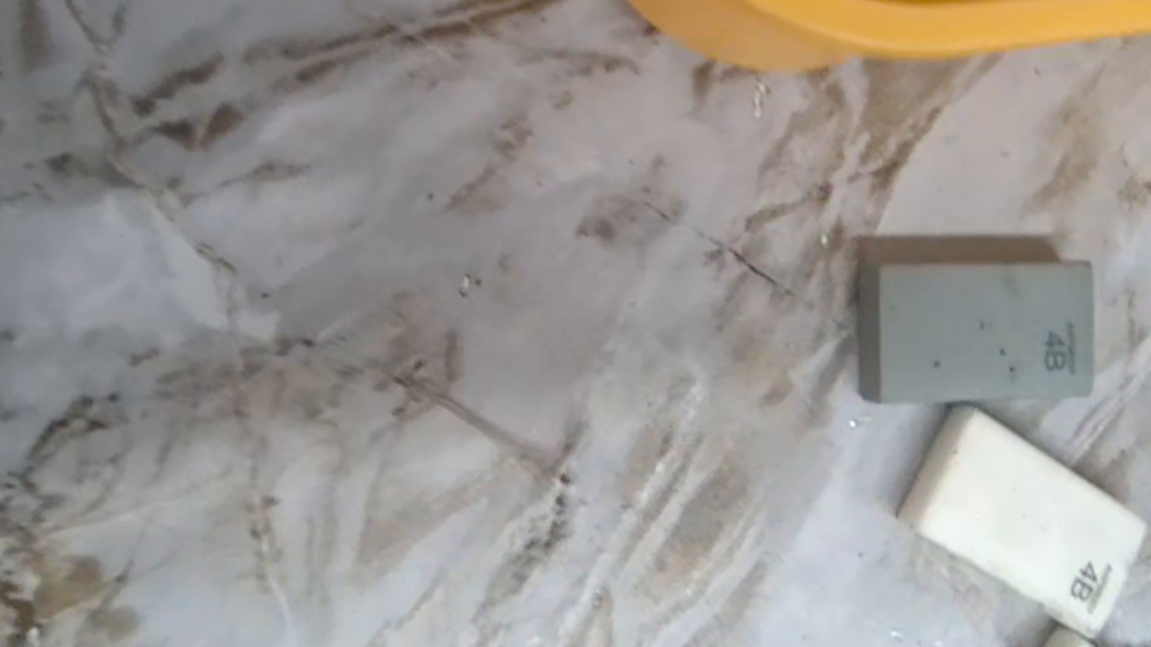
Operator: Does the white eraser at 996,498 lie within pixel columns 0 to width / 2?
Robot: no
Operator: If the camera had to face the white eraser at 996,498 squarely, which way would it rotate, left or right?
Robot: right
